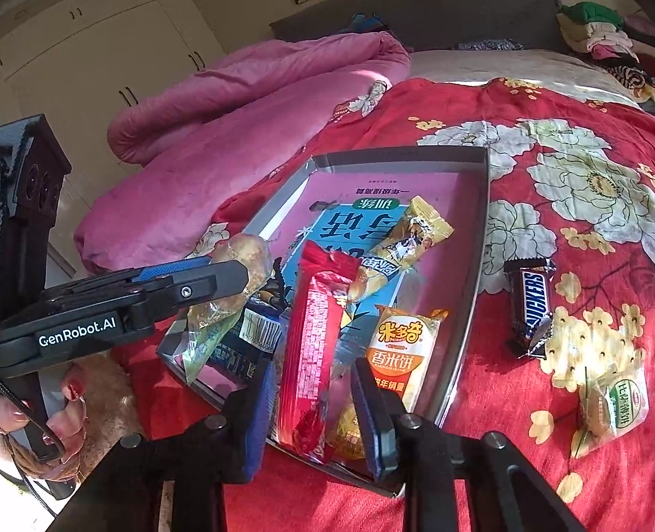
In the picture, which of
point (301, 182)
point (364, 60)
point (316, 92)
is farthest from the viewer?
point (364, 60)

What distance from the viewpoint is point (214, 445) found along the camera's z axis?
6.1cm

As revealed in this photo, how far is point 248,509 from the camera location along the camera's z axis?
12.9cm

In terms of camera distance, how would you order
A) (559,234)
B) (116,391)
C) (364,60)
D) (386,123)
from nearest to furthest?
(559,234) < (116,391) < (386,123) < (364,60)

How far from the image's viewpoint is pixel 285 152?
468mm

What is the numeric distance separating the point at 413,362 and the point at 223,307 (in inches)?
4.34

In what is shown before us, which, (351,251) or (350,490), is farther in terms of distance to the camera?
(351,251)

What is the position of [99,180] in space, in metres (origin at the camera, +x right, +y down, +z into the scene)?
(-1.662, -0.684, 1.565)

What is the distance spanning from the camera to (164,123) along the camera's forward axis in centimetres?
65.7

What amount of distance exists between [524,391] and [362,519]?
0.369 feet

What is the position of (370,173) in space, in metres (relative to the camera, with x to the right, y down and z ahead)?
(0.051, -0.111, 0.330)

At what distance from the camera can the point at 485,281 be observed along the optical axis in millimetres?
186

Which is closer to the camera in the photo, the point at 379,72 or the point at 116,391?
the point at 116,391

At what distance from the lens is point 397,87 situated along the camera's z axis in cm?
55.2

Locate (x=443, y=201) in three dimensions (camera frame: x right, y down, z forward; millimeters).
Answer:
(110, -63, 255)

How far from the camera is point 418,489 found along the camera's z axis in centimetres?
4.6

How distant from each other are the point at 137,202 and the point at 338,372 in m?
0.382

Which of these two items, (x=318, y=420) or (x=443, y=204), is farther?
(x=443, y=204)

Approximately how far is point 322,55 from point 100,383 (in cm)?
89.8

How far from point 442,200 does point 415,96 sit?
0.376 metres

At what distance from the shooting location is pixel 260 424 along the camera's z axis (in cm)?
7.9

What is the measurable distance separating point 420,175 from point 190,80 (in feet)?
2.423

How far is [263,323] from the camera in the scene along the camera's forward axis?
189 millimetres
